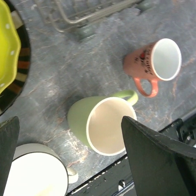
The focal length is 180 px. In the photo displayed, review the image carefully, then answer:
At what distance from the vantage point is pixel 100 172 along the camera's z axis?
36.3cm

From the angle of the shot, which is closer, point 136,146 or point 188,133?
point 136,146

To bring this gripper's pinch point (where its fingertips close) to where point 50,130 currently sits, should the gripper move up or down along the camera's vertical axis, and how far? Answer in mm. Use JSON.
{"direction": "down", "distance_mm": 38}

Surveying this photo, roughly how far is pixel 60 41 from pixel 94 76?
0.091 metres

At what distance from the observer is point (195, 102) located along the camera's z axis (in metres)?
0.500

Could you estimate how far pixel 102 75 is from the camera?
13.87 inches

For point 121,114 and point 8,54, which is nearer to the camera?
point 8,54

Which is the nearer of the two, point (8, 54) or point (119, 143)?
point (8, 54)

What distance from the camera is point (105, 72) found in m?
0.355

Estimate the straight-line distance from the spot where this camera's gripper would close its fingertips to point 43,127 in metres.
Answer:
0.169

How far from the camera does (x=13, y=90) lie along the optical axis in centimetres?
24.9

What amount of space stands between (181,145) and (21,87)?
0.741 feet

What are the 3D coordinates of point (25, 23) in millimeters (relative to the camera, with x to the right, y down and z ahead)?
(-119, -123, 273)

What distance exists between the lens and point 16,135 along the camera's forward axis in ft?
0.440

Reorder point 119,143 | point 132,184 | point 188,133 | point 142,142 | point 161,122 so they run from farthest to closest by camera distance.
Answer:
point 188,133, point 161,122, point 132,184, point 119,143, point 142,142

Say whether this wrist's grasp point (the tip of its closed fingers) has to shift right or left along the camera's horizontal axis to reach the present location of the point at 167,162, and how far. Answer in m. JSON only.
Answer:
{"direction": "right", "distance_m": 0.054}

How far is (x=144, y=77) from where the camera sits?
0.332m

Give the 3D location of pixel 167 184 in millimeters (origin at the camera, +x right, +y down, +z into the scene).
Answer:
(31, 39, 84)

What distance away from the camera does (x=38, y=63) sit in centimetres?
28.7

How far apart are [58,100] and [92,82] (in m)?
0.076

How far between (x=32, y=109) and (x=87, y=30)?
0.156 m

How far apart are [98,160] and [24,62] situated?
0.234 meters

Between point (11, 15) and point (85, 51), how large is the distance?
13.9cm

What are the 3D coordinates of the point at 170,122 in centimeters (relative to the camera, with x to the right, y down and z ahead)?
(17.6, 6.1, 46.0)

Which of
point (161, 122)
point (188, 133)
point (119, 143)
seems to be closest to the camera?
point (119, 143)

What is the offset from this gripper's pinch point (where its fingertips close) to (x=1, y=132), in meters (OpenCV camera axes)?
(-0.037, 0.003, -0.045)

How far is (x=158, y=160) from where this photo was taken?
91 millimetres
